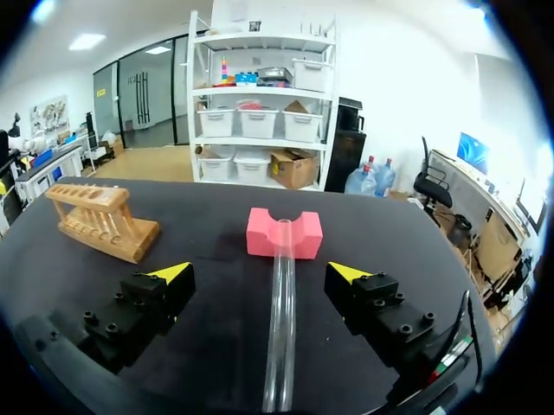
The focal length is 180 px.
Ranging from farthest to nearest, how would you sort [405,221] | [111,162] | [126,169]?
[111,162] > [126,169] > [405,221]

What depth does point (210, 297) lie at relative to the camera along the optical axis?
0.154m

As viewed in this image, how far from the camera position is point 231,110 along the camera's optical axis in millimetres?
1259

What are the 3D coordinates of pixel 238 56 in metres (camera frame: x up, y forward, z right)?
(1.422, 1.370, -0.267)

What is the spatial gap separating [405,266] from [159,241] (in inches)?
13.18

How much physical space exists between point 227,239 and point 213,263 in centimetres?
4.2

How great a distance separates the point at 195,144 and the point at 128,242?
4.642ft

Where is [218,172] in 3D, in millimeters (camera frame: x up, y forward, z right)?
(252, 1564, -414)

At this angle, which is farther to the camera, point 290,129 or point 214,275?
point 290,129

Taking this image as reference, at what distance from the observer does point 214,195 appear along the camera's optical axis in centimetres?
31.0

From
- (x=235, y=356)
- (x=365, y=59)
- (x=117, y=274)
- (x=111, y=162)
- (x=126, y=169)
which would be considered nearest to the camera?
(x=235, y=356)

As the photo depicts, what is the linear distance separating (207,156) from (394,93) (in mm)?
2070

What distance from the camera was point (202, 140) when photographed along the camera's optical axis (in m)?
1.380

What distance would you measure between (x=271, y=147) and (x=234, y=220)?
1.535 m

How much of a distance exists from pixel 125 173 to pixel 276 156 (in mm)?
2301

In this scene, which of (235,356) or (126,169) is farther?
(126,169)

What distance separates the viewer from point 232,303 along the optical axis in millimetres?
152

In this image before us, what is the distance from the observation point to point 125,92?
2467 millimetres

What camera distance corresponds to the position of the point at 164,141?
3.121 meters

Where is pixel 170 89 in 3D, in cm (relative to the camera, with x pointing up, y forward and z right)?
(206.6, 258.6, -174.9)

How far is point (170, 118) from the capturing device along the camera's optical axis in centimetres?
290.8

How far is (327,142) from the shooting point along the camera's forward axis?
4.400 ft

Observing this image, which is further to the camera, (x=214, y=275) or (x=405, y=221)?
(x=405, y=221)
